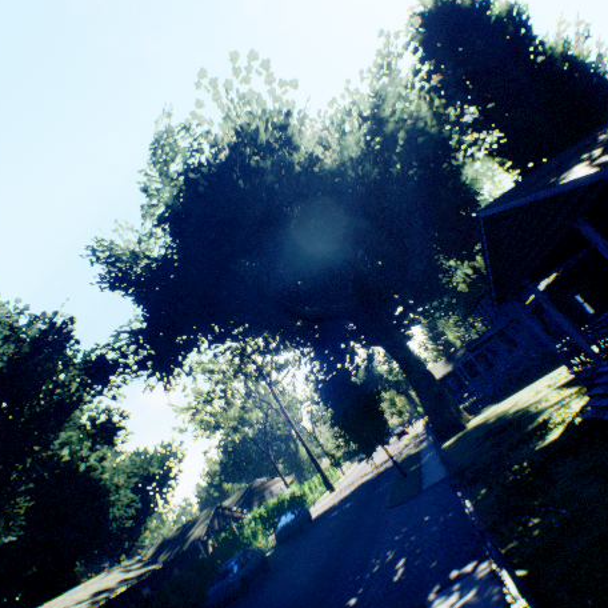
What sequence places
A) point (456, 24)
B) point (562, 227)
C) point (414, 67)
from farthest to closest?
point (456, 24), point (414, 67), point (562, 227)

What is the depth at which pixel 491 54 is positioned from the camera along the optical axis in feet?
70.2

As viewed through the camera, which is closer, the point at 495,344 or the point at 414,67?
the point at 414,67

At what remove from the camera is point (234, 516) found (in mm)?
47435

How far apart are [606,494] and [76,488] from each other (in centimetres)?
5228

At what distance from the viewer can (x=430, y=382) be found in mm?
31894

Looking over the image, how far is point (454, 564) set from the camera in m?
8.59

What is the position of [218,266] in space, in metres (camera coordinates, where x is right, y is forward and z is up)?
(-6.14, 30.41, 2.70)

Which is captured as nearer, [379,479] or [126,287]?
[126,287]

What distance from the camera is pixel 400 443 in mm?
58129

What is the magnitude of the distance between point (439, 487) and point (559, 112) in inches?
666

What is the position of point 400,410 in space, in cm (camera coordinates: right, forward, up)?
(1748, 7708, -1923)

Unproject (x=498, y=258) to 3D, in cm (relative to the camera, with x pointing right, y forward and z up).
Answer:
(682, 1513, 161)

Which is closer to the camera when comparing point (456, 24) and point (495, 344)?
point (456, 24)

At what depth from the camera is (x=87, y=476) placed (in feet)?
149

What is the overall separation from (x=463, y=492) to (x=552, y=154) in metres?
16.6

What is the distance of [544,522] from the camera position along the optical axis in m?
8.03

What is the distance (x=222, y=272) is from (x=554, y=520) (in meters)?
22.6

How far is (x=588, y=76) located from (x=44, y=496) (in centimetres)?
5529

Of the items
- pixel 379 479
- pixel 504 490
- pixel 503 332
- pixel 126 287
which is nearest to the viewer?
pixel 504 490

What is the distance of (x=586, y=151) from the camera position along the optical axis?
10147 mm

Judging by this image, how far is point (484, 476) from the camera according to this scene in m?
13.9

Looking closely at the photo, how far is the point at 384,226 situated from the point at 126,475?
44113mm
